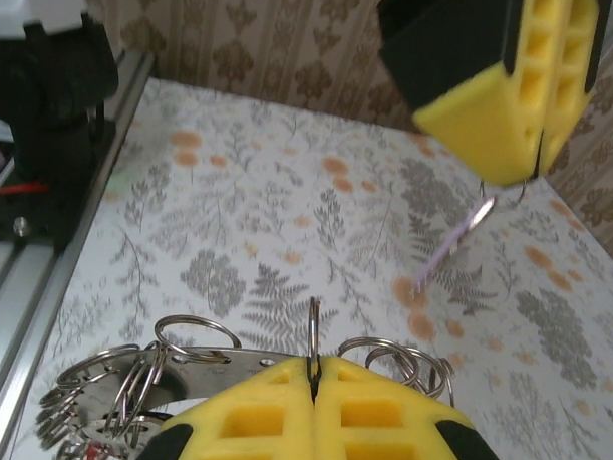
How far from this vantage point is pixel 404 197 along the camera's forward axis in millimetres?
544

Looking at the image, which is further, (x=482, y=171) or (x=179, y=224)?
(x=179, y=224)

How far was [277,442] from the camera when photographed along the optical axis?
59 mm

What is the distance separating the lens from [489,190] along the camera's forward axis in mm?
625

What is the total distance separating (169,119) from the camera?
519mm

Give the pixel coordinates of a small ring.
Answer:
[314, 325]

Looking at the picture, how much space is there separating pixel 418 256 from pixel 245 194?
0.22m

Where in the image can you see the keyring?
[197, 352]

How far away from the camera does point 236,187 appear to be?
45.9 centimetres

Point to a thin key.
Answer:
(450,243)

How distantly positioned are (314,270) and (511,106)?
0.30 meters

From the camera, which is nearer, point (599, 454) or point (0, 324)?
point (0, 324)

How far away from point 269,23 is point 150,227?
411 millimetres

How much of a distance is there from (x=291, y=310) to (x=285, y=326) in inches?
0.73

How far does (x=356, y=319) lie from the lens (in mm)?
374

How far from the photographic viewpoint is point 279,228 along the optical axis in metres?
0.43

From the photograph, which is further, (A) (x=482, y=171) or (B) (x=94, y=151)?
(B) (x=94, y=151)

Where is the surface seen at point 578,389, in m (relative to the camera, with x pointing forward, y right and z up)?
(0.390, 0.274, -0.160)

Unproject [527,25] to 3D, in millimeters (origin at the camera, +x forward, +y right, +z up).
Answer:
(109, 62, 57)

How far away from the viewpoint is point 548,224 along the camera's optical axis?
1.990 feet
